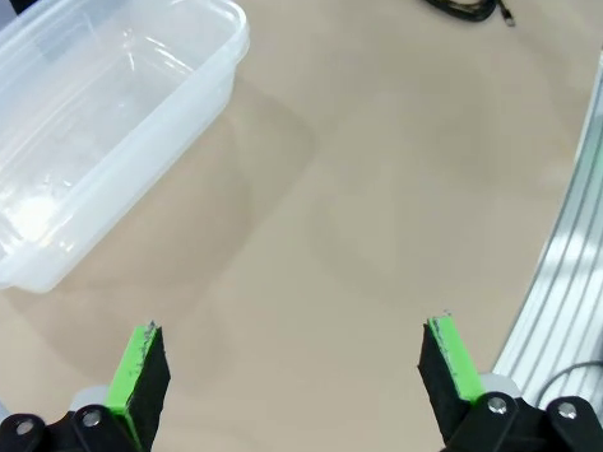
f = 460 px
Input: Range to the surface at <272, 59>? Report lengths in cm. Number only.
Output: 51.7
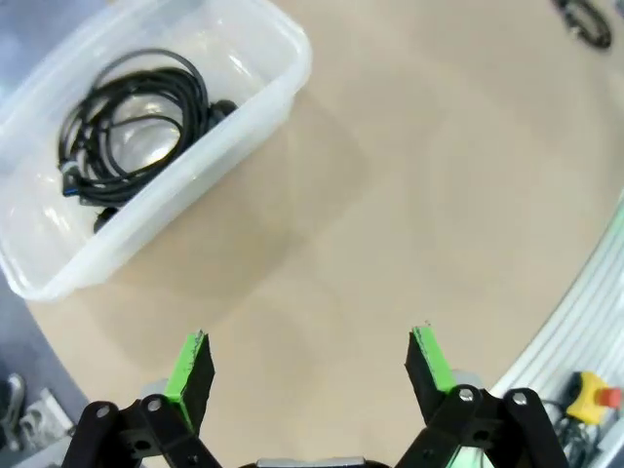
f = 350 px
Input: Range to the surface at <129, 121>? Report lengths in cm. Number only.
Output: 34.7
